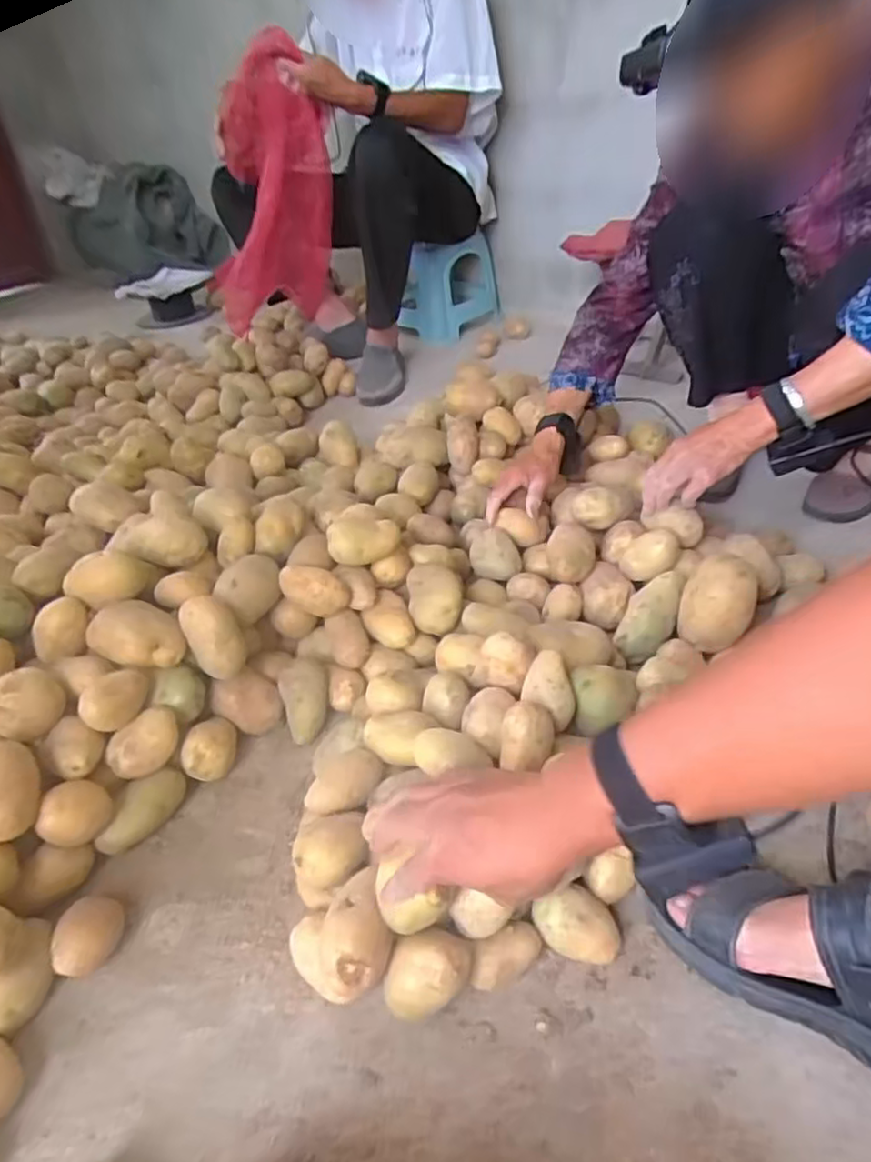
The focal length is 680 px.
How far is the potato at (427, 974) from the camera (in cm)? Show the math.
Edges: (427, 930), (427, 1017)
Physical size ≈ 6.4 cm
Apparent size = 1017 − 930 = 87 px
Depth = focal length × physical size / apparent size = 680 × 6.4 / 87 = 50.0 cm
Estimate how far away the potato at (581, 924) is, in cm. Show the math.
Edges: (556, 888), (601, 966)
Physical size ≈ 7.2 cm
Apparent size = √((601 − 556)² + (966 − 888)²) = 90 px
Depth = focal length × physical size / apparent size = 680 × 7.2 / 90 = 54.4 cm
